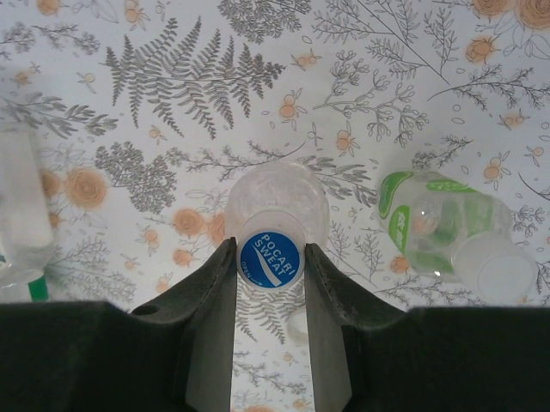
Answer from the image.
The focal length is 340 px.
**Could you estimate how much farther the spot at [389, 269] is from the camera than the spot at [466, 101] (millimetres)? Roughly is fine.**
about 47 mm

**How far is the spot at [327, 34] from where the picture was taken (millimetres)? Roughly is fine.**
about 284 mm

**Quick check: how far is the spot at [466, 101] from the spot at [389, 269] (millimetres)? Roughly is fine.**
about 170 mm

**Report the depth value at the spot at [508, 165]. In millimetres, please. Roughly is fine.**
about 305 mm

